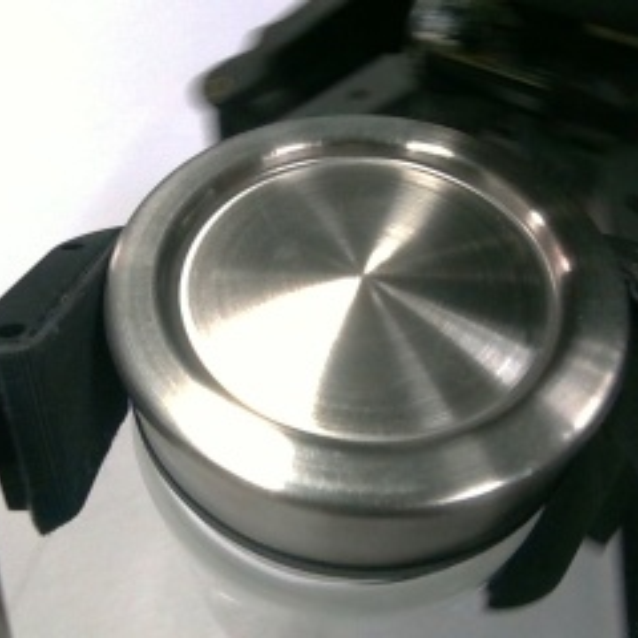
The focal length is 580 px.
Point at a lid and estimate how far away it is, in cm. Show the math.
Location: (365, 301)
Edges: (214, 522), (491, 149)
Size in the image = sqrt((491 - 214)**2 + (522 - 149)**2) = 465 px
Actual size ~ 7.3 cm
Depth = focal length * actual size / size in the image = 580 * 7.3 / 465 = 9.1 cm
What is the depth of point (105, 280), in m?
0.087
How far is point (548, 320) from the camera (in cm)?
8.0
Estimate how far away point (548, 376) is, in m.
0.075
